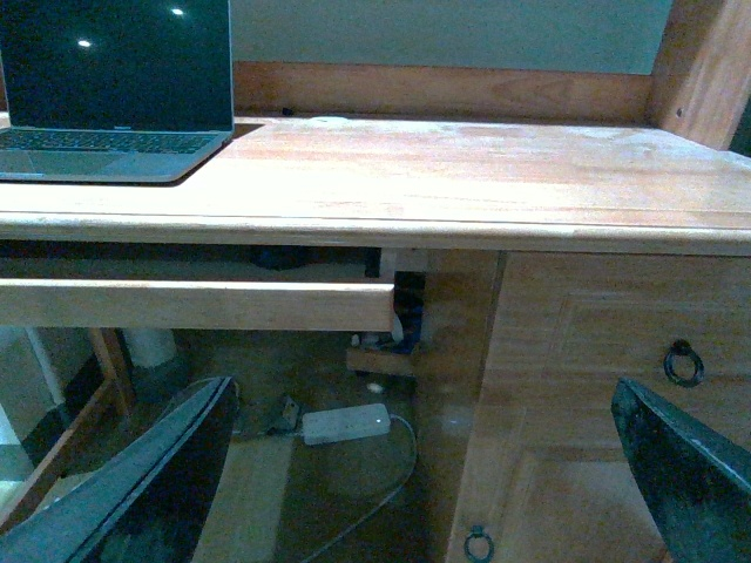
Input: Need depth of the mouse at 283,255 from the camera. Measure in centimeters.
Output: About 39.2 centimeters
Input: Would you say the mouse at 283,255 is left or right of the gripper?
Output: Left
